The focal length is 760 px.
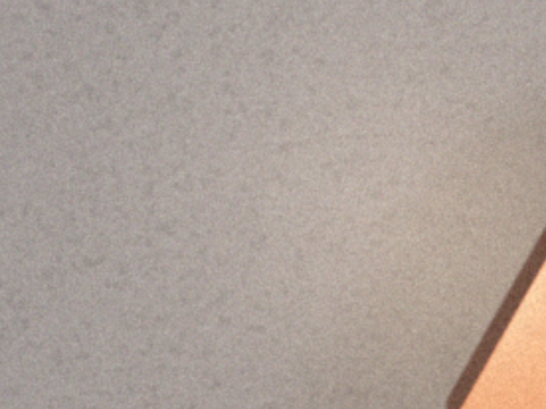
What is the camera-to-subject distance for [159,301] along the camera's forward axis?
0.11 metres

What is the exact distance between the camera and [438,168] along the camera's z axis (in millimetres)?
100

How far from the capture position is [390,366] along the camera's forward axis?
100 mm

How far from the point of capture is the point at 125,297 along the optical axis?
0.351 ft

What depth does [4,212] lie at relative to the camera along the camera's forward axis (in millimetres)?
110

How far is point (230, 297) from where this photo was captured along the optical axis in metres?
0.10
